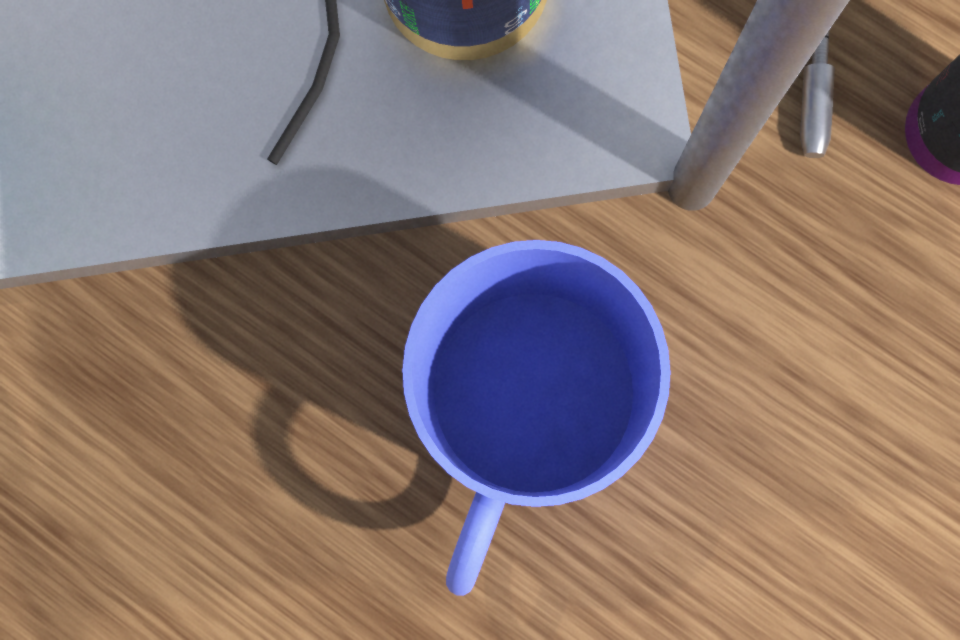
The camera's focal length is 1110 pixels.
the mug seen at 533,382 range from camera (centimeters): 44.7
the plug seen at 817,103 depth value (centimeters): 45.0
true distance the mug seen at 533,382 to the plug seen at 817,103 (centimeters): 16.1
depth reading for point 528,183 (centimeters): 44.5
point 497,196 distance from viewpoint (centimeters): 44.5
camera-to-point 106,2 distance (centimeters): 46.2
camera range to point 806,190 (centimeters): 45.8
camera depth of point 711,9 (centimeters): 47.0
